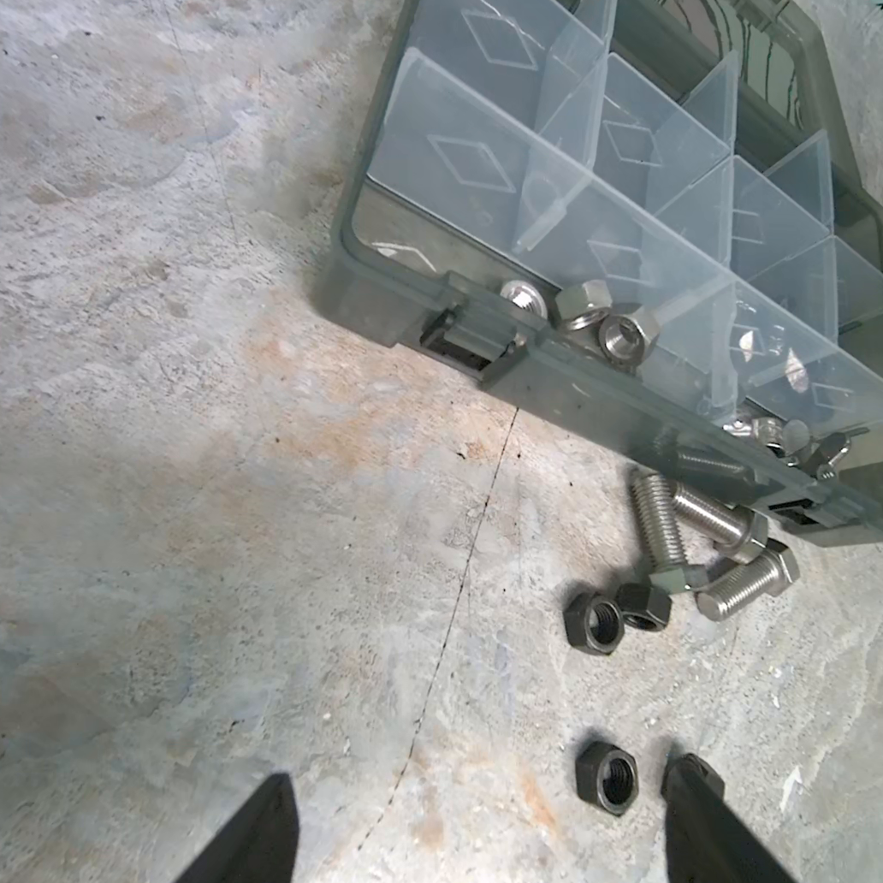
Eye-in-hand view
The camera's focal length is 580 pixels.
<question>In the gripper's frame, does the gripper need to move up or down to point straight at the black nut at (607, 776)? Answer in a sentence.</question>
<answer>In gripper coordinates, pointing straight at the black nut at (607, 776) requires the gripper to move down.</answer>
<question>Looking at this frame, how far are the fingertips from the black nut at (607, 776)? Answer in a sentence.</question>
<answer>From the fingertips, the distance to the black nut at (607, 776) comes to 143 mm.</answer>
